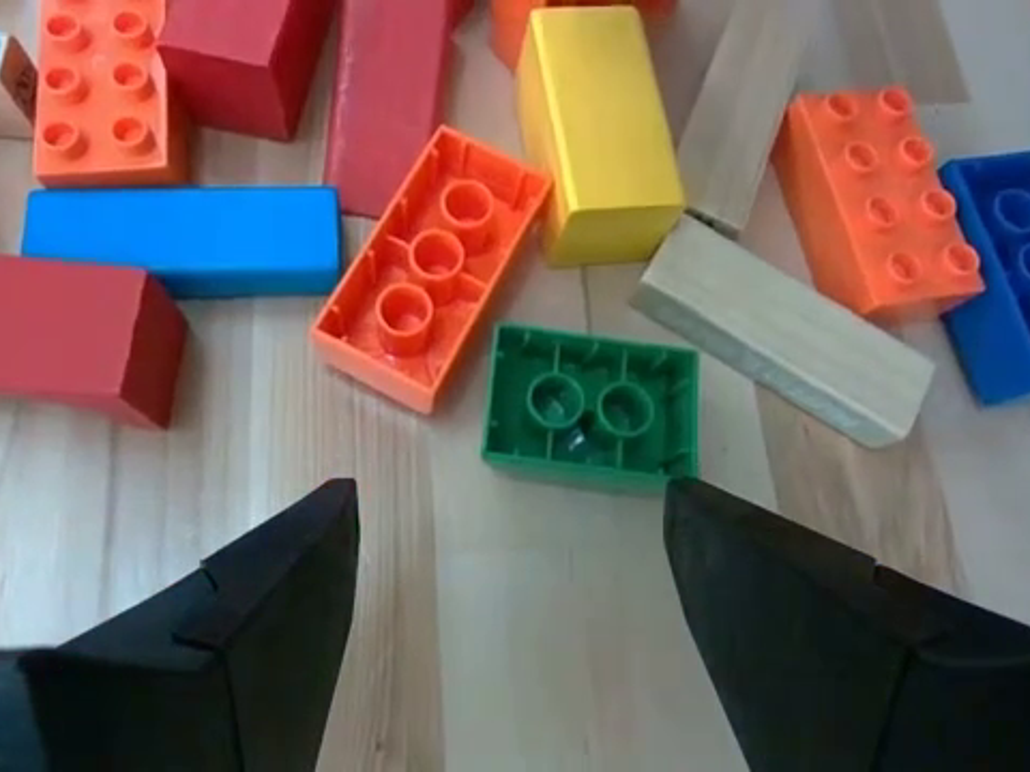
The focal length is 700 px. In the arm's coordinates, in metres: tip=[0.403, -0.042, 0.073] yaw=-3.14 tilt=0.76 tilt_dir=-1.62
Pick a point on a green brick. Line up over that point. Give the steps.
Green brick: at (593, 404)
Spot straight below the gripper: (478, 572)
Gap right in the picture ≈ 0.024 m
Gap up in the picture ≈ 0.035 m
Picture right, in the arm's axes = (cos(yaw), sin(yaw)) = (cos(-3.14), sin(-3.14)) = (-1.000, -0.002)
Picture up, in the arm's axes = (-sin(yaw), cos(yaw)) = (0.002, -1.000)
Move = gap right × picture right + gap up × picture up = 0.024 × (-1.000, -0.002) + 0.035 × (0.002, -1.000) = (-0.024, -0.035) m
Goal = tip + move = (0.403, -0.042) + (-0.024, -0.035) = (0.379, -0.077) m
Length of the move = √((-0.024)² + (-0.035)²) = 0.042 m
Already lined up (within 0.02 m)? 0.042 ≥ 0.02, so no
